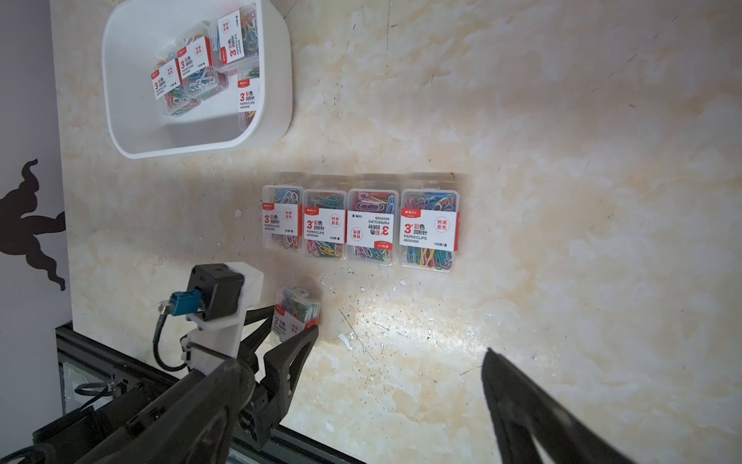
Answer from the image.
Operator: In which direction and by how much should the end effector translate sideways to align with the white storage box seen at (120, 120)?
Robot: Left by 31.0 cm.
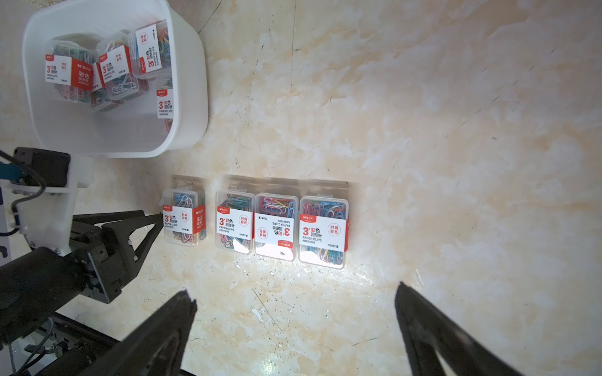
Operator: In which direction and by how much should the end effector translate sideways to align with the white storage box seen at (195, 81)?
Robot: Left by 11.3 cm.
